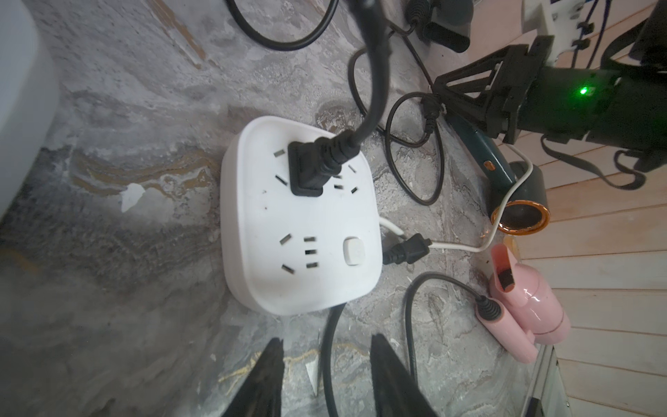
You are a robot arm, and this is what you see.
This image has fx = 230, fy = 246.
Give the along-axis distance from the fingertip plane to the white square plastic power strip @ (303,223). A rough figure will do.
42mm
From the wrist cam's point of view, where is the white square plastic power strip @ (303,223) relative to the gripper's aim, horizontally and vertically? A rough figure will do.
Left: 13mm, up: 30mm
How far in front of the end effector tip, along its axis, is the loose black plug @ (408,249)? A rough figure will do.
98mm
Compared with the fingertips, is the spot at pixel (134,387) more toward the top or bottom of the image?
Bottom
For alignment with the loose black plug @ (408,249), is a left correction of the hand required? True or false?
False
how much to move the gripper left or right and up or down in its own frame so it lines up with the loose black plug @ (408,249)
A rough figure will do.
Right: 67mm, down: 25mm
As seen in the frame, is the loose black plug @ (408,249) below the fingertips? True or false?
False
